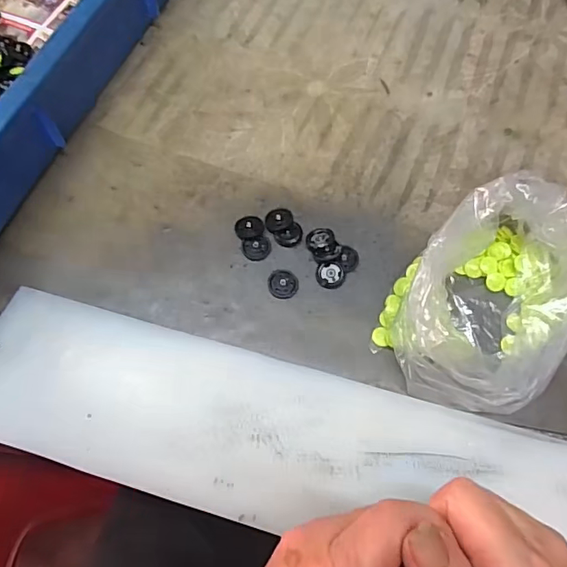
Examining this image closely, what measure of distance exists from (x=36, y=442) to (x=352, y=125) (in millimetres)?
309

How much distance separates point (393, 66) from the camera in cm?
40.6

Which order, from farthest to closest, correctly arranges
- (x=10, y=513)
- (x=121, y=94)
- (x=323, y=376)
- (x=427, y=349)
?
(x=10, y=513) → (x=121, y=94) → (x=323, y=376) → (x=427, y=349)

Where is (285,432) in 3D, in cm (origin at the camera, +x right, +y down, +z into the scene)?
(0.1, 8.8, 28.7)

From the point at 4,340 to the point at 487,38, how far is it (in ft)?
1.447

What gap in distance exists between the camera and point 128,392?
0.968 feet

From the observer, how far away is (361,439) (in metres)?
0.286

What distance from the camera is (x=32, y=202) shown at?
0.348m

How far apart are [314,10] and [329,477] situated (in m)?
0.379

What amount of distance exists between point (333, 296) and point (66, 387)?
17.8 centimetres

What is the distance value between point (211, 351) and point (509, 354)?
0.190m

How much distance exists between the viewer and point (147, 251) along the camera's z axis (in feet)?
1.105

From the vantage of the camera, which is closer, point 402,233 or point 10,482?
point 402,233

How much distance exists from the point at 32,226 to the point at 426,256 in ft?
0.876

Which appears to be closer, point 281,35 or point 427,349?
point 427,349

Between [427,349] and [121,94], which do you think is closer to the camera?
[427,349]

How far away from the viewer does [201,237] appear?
343 mm

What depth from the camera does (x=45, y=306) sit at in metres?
0.314

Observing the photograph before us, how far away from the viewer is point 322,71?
402 millimetres

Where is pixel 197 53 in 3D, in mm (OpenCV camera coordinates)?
(-72, -193, 408)

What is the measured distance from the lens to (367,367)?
1.015ft

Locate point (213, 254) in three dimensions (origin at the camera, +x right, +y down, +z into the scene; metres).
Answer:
(-0.049, -0.020, 0.338)

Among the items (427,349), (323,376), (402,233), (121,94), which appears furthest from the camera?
(121,94)
